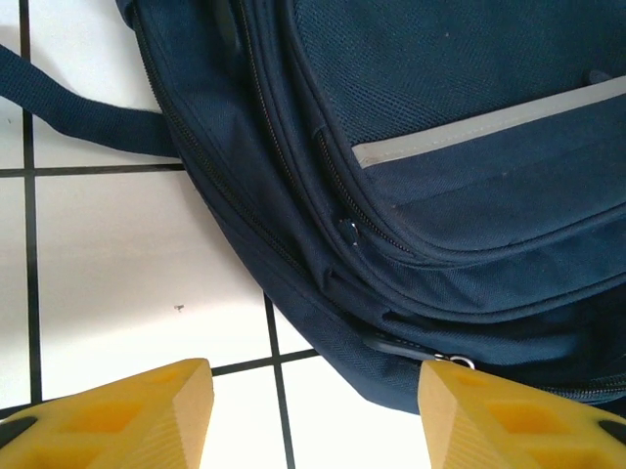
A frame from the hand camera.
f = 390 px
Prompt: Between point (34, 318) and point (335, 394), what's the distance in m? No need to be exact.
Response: 0.14 m

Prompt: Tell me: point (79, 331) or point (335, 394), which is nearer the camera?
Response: Point (79, 331)

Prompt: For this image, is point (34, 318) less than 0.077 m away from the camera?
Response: Nope

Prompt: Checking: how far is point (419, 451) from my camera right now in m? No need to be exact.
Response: 0.20 m

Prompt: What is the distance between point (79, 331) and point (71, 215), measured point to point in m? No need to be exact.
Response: 0.05 m

